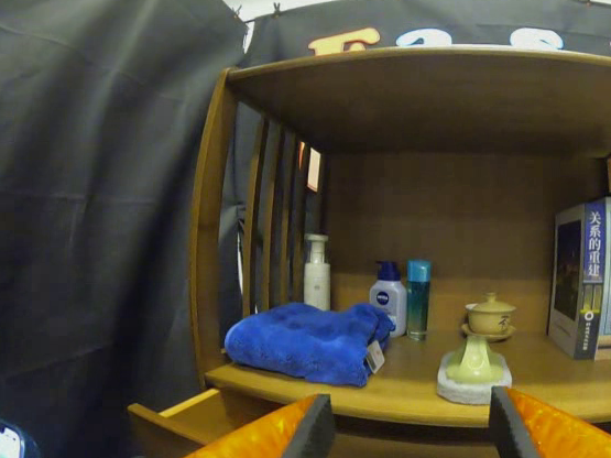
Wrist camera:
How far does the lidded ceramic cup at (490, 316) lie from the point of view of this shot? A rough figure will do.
Approx. 40 centimetres.
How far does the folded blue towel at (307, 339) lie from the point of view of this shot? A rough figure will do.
Approx. 35 centimetres.
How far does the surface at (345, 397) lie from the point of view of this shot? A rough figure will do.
Approx. 28 centimetres.
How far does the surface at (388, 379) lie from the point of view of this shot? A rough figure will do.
Approx. 32 centimetres.
